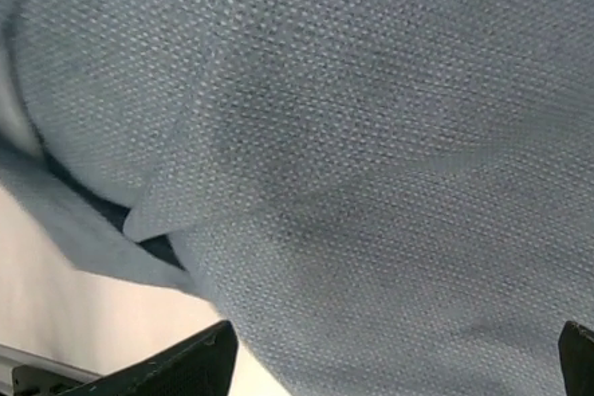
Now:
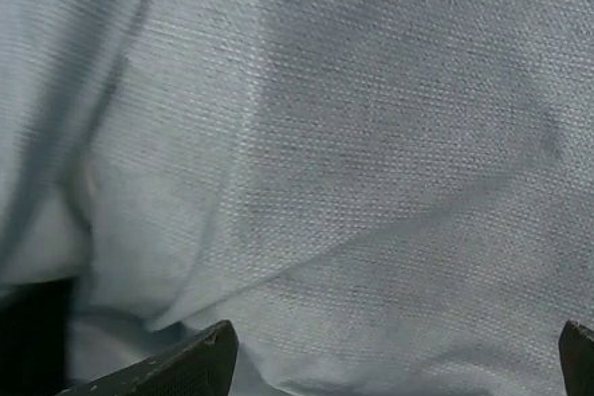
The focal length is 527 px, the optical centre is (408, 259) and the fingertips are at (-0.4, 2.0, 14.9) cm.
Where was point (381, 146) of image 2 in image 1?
[428, 47]
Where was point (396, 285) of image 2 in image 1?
[418, 238]
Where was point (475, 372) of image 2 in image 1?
[506, 353]
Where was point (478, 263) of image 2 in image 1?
[523, 221]
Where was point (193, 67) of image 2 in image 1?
out of view
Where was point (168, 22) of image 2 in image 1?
out of view
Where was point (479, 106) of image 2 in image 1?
[561, 10]
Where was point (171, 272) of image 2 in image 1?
[127, 181]
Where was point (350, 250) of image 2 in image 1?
[367, 186]
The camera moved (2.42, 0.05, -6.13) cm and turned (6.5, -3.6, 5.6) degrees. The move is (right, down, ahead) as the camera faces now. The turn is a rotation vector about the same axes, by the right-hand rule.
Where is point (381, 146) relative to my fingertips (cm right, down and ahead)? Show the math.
Same point in image 1: (428, 47)
Lens distortion: small
Without the rotation = (428, 47) rotated by (-6.5, 3.6, -5.6) degrees = (443, 111)
Shift in x = 443 - 381 = 62 px
Pixels from centre = 443 - 408 = 35 px
Depth = (focal length · move right - pixels from centre · move ahead) / shift = (527 · 2.42 - 35 · (-6.13)) / 62 = (1275.34 - (-214.55)) / 62 = 1489.89 / 62 = 24.0 cm
Right of the camera = (x - centre x) · depth / focal length = (381 - 408) · 24.0 / 527 = -1.2 cm
Down from the camera = (y - centre y) · depth / focal length = (146 - 259) · 24.0 / 527 = -5.1 cm
Offset = (right, down, depth) - fingertips = (-1.2, -5.1, 24.0) - (-0.4, 2.0, 14.9) = (-0.8, -7.1, 9.1) cm
Between the fingers? no
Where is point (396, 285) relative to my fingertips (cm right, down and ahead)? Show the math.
Same point in image 1: (418, 238)
Lens distortion: small
Without the rotation = (418, 238) rotated by (-6.5, 3.6, -5.6) degrees = (452, 295)
Shift in x = 452 - 396 = 56 px
Pixels from centre = 452 - 408 = 44 px
Depth = (focal length · move right - pixels from centre · move ahead) / shift = (527 · 2.42 - 44 · (-6.13)) / 56 = (1275.34 - (-269.72)) / 56 = 1545.06 / 56 = 27.6 cm
Right of the camera = (x - centre x) · depth / focal length = (396 - 408) · 27.6 / 527 = -0.6 cm
Down from the camera = (y - centre y) · depth / focal length = (285 - 259) · 27.6 / 527 = 1.4 cm
Offset = (right, down, depth) - fingertips = (-0.6, 1.4, 27.6) - (-0.4, 2.0, 14.9) = (-0.2, -0.6, 12.7) cm
Between the fingers? no
